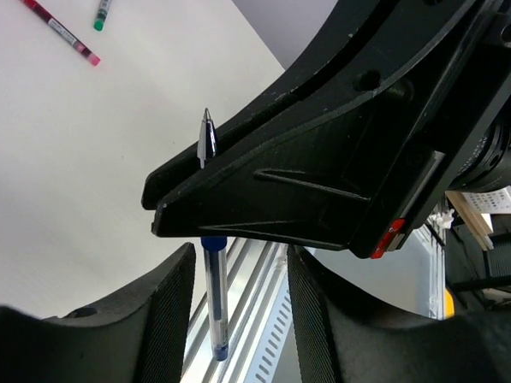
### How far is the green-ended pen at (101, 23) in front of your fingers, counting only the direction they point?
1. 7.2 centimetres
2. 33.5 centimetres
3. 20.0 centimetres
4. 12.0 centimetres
2.

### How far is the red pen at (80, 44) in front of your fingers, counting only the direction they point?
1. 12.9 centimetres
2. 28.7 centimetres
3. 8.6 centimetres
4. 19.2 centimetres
2.

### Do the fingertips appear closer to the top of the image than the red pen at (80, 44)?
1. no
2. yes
1.

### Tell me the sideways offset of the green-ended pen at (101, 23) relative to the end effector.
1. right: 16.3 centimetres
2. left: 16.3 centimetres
2.

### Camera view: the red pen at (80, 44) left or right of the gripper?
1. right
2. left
2.

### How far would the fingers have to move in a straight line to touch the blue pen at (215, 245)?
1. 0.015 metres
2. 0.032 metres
1.

